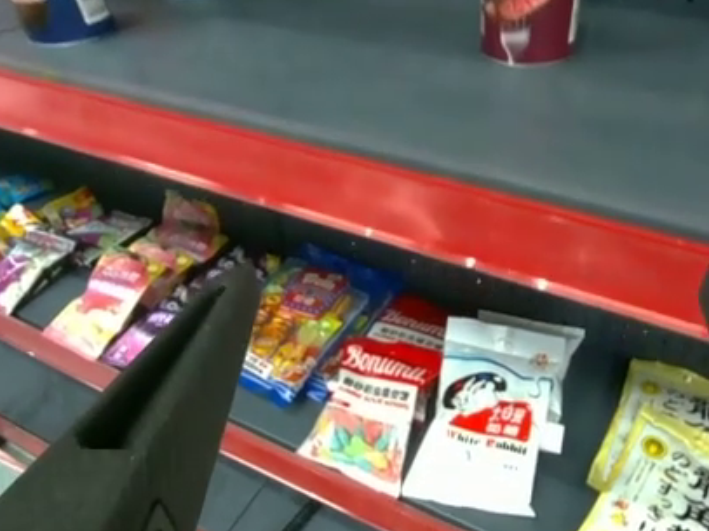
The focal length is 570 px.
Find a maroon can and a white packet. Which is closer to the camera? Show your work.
Maroon can: at (528, 16), depth ≈ 36.0 cm
White packet: at (474, 467), depth ≈ 60.7 cm
Depths: 36.0 < 60.7
Answer: maroon can
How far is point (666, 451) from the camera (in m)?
0.612
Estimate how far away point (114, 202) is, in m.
1.036
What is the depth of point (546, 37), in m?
0.372
